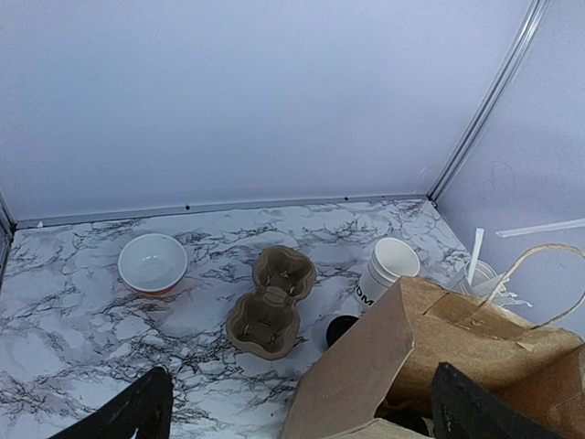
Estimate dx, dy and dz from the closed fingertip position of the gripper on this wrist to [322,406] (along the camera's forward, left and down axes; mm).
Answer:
(164, -22, 117)

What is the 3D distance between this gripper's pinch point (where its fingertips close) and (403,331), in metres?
0.129

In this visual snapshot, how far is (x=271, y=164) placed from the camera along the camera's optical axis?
2.184ft

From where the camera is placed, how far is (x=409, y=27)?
0.512 metres

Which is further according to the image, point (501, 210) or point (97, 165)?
point (501, 210)

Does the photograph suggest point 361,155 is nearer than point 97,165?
No

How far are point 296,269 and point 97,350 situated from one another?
376mm

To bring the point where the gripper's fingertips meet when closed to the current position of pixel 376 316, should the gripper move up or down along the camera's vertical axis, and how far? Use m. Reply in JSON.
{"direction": "down", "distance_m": 0.022}

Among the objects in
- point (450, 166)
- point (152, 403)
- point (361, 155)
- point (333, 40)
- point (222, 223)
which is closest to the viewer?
point (152, 403)

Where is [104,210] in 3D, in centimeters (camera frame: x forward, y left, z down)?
(58.1, 42.0, -3.2)

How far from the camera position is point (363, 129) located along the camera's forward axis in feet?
2.232

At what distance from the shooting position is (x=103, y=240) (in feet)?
1.713

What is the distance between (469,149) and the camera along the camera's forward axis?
81.9 cm

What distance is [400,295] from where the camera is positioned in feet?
0.704

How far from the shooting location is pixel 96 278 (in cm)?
46.4

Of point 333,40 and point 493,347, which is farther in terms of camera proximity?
point 333,40

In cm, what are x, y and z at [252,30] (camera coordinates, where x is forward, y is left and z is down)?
(44.0, 7.5, -32.4)

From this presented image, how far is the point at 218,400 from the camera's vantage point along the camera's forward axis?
391 mm

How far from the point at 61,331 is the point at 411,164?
905 millimetres

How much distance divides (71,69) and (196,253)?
40.4cm

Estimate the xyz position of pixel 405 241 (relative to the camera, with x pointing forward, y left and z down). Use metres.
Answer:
(0.745, -0.270, 0.041)

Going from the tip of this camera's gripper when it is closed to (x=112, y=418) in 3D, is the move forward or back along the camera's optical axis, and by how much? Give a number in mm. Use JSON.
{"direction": "back", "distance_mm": 34}

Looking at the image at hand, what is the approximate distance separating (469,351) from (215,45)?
56.6 centimetres

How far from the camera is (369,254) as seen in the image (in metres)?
0.679

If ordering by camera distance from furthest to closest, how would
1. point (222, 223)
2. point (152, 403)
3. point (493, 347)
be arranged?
point (222, 223) > point (493, 347) > point (152, 403)

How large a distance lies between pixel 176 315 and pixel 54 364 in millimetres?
227

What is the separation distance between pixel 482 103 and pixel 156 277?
36.28 inches
